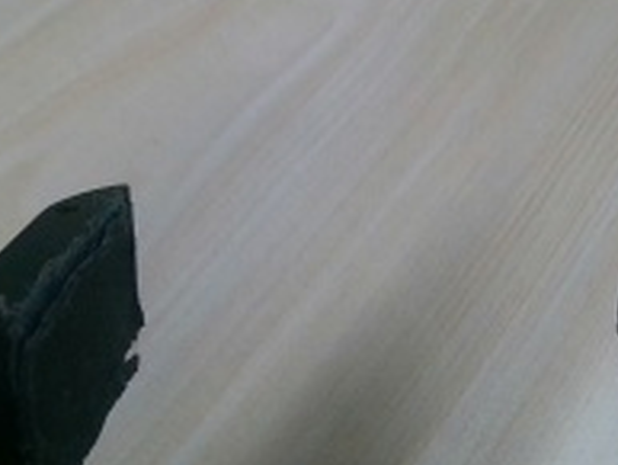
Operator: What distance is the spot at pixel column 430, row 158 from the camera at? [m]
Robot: 0.176m
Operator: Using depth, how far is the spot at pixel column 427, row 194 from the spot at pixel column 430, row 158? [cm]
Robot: 1.0cm
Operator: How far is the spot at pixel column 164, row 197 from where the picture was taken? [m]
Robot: 0.166m
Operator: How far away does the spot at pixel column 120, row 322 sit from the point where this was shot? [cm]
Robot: 9.0cm
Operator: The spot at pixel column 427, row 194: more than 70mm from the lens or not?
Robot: yep
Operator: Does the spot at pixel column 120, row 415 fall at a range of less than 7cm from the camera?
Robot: nope
